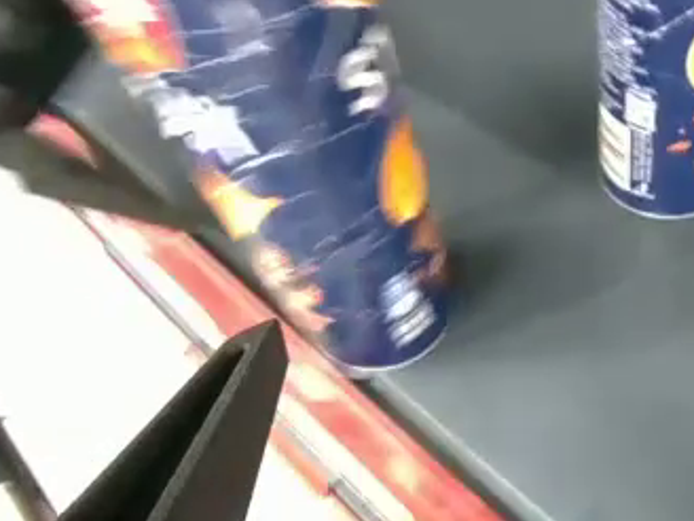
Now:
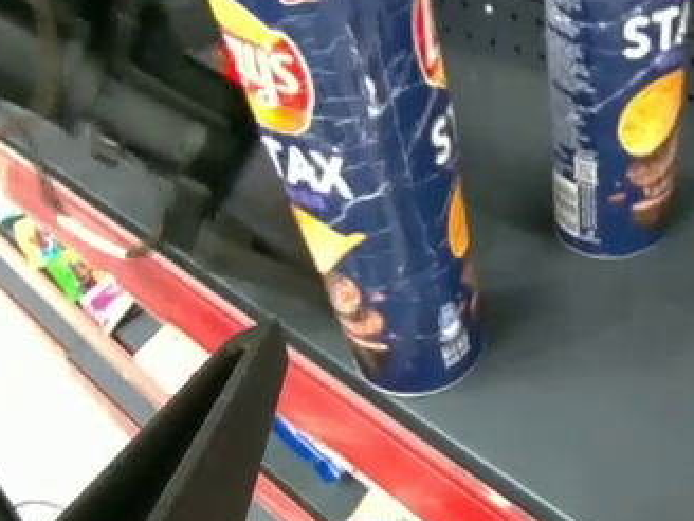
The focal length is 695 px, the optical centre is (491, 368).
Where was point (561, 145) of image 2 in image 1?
[610, 75]
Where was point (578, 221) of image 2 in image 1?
[628, 171]
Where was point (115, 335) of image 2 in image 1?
hidden
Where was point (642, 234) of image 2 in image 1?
out of view
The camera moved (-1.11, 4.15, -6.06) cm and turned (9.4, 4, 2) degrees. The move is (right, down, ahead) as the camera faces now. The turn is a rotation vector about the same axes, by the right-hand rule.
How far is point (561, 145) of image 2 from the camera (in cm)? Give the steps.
Match in image 1: (610, 75)
Lens distortion: small
With the camera's turn undone = (610, 75) rotated by (-9.4, -4, -2) degrees = (548, 201)
Disparity in y = 201 − 145 = 56 px
Pixels from centre = 201 − 368 = -167 px
Depth = (focal length × move down − pixels from centre × move ahead) ÷ disparity = (695 × 4.15 − (-167) × (-6.06)) ÷ 56 = (2884.25 − 1012.02) ÷ 56 = 1872.23 ÷ 56 = 33.4 cm
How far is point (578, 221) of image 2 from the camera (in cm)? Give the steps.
Match in image 1: (628, 171)
Lens distortion: small
With the camera's turn undone = (628, 171) rotated by (-9.4, -4, -2) degrees = (570, 288)
Disparity in y = 288 − 221 = 67 px
Pixels from centre = 288 − 368 = -80 px
Depth = (focal length × move down − pixels from centre × move ahead) ÷ disparity = (695 × 4.15 − (-80) × (-6.06)) ÷ 67 = (2884.25 − 484.8) ÷ 67 = 2399.45 ÷ 67 = 35.8 cm
